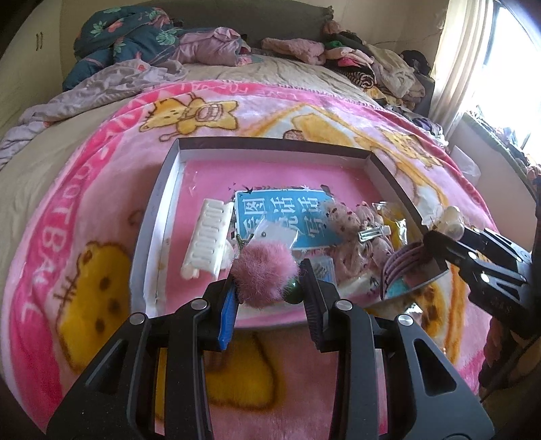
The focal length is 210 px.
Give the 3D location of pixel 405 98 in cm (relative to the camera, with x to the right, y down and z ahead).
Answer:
(113.4, -98.2, 126.4)

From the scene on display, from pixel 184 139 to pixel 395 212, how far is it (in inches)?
11.48

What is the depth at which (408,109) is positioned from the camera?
4.274ft

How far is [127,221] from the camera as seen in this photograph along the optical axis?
188mm

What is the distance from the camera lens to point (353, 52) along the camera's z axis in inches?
44.00

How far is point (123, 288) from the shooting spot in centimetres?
14.4

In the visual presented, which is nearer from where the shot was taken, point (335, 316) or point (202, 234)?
point (335, 316)

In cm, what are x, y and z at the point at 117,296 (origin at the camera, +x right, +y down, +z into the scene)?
(-13.4, 7.1, 13.7)

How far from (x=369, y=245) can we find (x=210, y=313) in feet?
0.562

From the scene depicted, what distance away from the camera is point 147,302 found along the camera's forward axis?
0.429 feet

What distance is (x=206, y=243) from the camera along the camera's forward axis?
149mm

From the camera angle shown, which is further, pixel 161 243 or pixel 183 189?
pixel 183 189

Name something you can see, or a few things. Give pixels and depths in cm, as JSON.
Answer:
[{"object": "shallow box", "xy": [271, 144], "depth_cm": 27.7}, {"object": "white comb clip", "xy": [206, 237], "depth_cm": 15.2}, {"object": "yellow packet", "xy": [396, 223], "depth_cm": 22.2}, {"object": "fluffy pink pompom", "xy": [264, 274], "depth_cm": 9.4}, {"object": "metal clip", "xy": [373, 233], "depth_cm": 19.5}, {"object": "blue card", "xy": [281, 217], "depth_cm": 22.4}]

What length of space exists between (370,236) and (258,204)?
0.410ft

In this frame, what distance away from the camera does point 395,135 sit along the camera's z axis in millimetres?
515

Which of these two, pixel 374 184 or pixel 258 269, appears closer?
pixel 258 269

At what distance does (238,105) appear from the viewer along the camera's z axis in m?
0.422

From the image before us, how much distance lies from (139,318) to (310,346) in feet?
0.449
